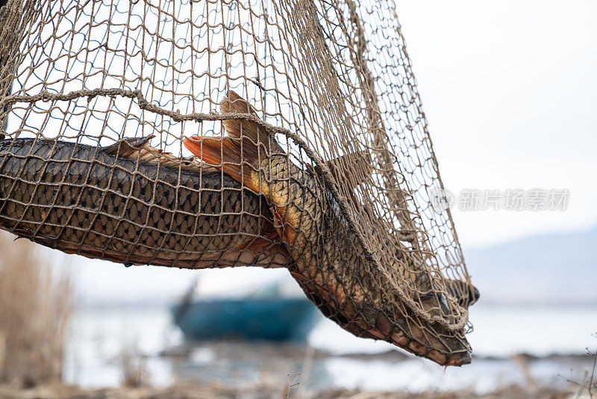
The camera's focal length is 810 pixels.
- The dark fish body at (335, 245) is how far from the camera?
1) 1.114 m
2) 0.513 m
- 1
